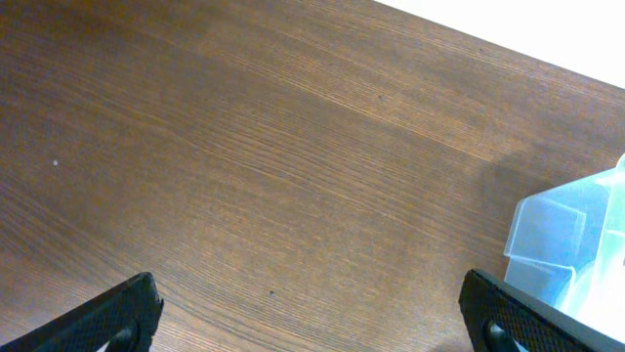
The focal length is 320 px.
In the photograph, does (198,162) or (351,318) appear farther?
(198,162)

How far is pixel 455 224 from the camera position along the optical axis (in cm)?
34.3

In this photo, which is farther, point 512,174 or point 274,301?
point 512,174

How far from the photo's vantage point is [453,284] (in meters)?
0.331

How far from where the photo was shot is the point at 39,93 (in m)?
0.355

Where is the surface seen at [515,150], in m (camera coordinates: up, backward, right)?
(0.031, -0.361, 0.231)

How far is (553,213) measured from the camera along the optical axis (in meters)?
0.329

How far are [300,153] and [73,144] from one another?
0.819ft

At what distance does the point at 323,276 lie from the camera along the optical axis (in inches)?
12.93

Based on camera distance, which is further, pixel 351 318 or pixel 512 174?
pixel 512 174

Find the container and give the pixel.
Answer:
(576, 244)

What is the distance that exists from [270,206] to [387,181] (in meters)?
0.131

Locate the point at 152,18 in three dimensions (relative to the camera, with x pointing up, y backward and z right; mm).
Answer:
(190, -377, -193)

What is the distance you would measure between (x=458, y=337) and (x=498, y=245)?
0.105 meters

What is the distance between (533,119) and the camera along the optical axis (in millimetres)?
369

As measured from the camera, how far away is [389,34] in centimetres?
38.4

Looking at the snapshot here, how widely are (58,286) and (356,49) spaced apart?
1.352ft

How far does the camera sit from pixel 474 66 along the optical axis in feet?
1.246
